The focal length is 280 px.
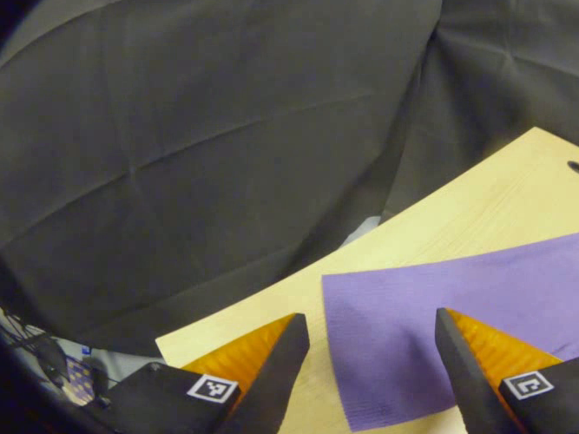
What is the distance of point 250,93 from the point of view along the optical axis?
58.1cm

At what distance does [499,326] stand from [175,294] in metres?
0.870

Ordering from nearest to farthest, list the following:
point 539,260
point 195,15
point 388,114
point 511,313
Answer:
1. point 511,313
2. point 539,260
3. point 195,15
4. point 388,114

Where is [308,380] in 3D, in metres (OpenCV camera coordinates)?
(0.003, 0.128, 0.163)

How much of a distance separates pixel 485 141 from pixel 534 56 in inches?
13.80

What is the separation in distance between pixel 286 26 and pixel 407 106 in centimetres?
51.1

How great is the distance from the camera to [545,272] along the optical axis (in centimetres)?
17.4

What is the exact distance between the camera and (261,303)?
0.219 m

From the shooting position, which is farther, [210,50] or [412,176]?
[412,176]

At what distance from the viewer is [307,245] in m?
0.948

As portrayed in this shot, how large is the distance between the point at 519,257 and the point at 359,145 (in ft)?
2.227

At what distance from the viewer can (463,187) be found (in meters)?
0.292

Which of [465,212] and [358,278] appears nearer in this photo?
[358,278]

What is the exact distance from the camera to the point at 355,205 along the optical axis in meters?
0.949

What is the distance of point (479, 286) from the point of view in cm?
18.7

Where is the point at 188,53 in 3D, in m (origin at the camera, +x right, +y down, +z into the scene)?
(-0.244, -0.369, 0.466)

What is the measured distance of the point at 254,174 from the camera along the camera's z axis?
711mm

